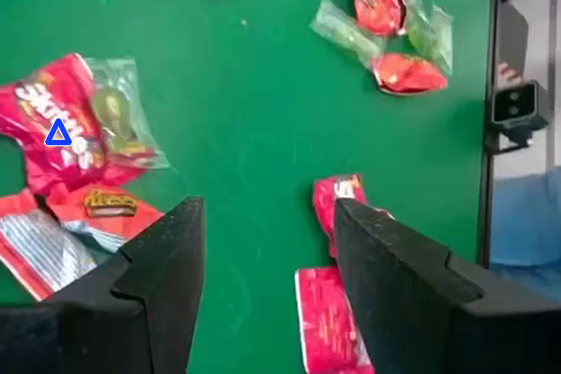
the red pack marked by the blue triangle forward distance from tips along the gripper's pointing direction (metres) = 0.127
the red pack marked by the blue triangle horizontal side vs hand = left
